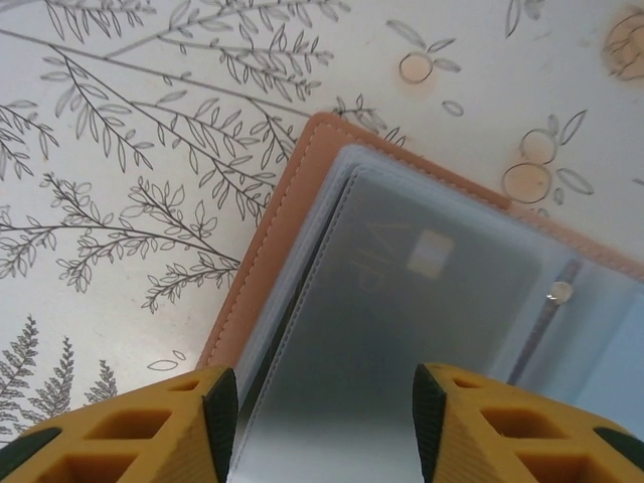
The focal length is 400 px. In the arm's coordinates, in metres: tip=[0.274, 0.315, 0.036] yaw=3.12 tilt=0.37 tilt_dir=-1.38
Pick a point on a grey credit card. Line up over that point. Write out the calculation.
Grey credit card: at (423, 302)
Where the gripper would land: (331, 352)
Error right in the picture ~ 0.026 m
Error up in the picture ~ 0.015 m
Picture right, in the arm's axes = (cos(yaw), sin(yaw)) = (cos(3.12), sin(3.12)) = (-1.000, 0.022)
Picture up, in the arm's axes = (-sin(yaw), cos(yaw)) = (-0.022, -1.000)
Move = error right * picture right + error up * picture up = 0.026 * (-1.000, 0.022) + 0.015 * (-0.022, -1.000) = (-0.026, -0.014) m
Target = tip + move = (0.274, 0.315) + (-0.026, -0.014) = (0.248, 0.301) m
Length of the move = sqrt((-0.026)**2 + (-0.014)**2) = 0.030 m
Lined up to begin with (within 0.02 m)? 0.030 >= 0.02, so no
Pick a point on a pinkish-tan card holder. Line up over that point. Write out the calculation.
Pinkish-tan card holder: at (264, 242)
Where the gripper would land: (331, 352)
Error right in the picture ~ -0.019 m
Error up in the picture ~ 0.032 m
Picture right, in the arm's axes = (cos(yaw), sin(yaw)) = (cos(3.12), sin(3.12)) = (-1.000, 0.022)
Picture up, in the arm's axes = (-sin(yaw), cos(yaw)) = (-0.022, -1.000)
Move = error right * picture right + error up * picture up = -0.019 * (-1.000, 0.022) + 0.032 * (-0.022, -1.000) = (0.018, -0.032) m
Target = tip + move = (0.274, 0.315) + (0.018, -0.032) = (0.292, 0.283) m
Length of the move = sqrt(0.018**2 + (-0.032)**2) = 0.037 m
Lined up to begin with (within 0.02 m)? 0.037 >= 0.02, so no
